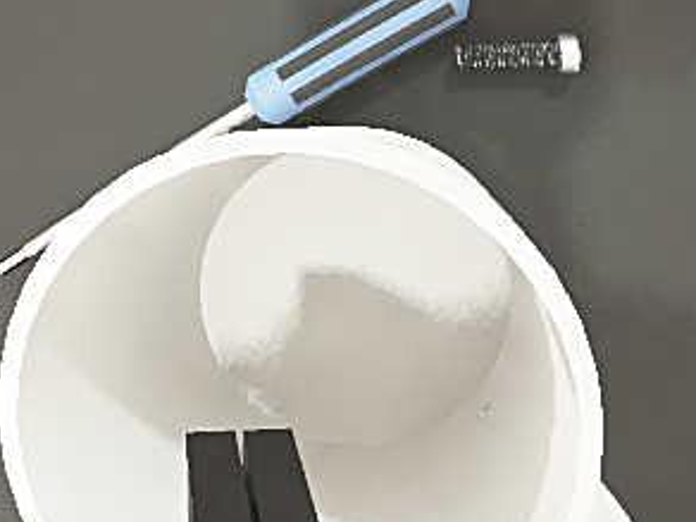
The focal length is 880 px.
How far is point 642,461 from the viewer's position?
22.4 centimetres

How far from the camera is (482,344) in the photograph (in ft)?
0.72

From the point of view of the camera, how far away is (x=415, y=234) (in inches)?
8.55

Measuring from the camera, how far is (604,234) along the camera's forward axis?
8.54 inches

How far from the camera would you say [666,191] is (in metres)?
0.21

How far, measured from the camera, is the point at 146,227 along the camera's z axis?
15.0 cm

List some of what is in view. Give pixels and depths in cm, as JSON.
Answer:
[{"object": "mug", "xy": [337, 358], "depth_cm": 22.4}, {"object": "bolt", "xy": [525, 56], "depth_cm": 20.6}, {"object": "screwdriver", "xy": [325, 65], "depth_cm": 20.3}]

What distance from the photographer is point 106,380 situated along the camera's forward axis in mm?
155
